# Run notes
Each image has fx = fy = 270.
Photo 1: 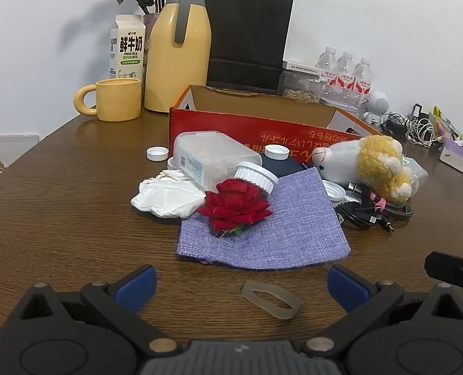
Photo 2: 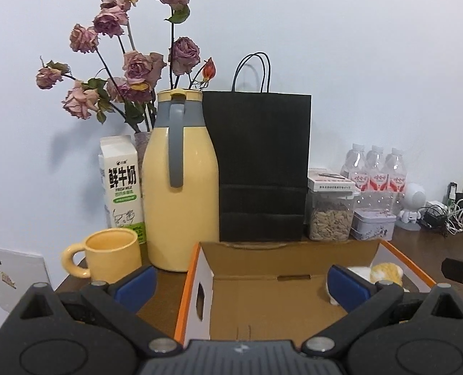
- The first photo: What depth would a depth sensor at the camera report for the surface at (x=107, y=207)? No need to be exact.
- about 24 cm
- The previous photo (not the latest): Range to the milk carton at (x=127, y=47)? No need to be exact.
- about 55 cm
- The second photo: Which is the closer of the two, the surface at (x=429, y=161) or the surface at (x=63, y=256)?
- the surface at (x=63, y=256)
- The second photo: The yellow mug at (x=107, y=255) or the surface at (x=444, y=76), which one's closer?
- the yellow mug at (x=107, y=255)
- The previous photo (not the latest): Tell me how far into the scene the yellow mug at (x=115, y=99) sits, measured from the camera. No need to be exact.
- about 45 cm
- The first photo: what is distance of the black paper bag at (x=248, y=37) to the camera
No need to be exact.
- about 61 cm
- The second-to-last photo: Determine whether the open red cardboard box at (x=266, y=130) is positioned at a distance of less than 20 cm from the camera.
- no
